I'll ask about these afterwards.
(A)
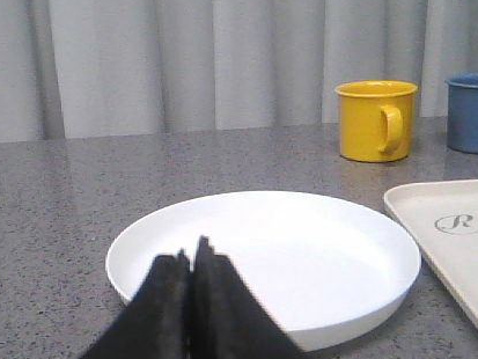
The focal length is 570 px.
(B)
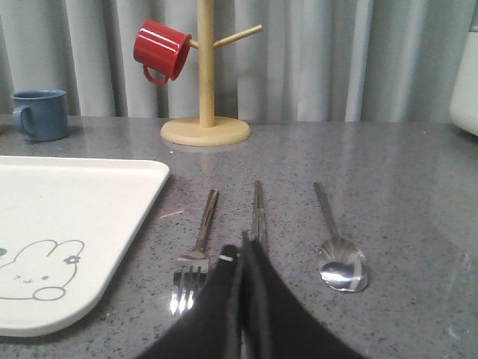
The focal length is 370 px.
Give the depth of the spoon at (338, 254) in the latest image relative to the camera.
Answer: Roughly 29.0 cm
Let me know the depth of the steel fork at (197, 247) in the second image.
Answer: Roughly 29.4 cm
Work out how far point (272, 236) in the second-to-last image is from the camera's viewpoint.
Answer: Roughly 40.9 cm
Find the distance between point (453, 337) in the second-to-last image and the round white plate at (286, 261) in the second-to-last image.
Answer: Roughly 11.4 cm
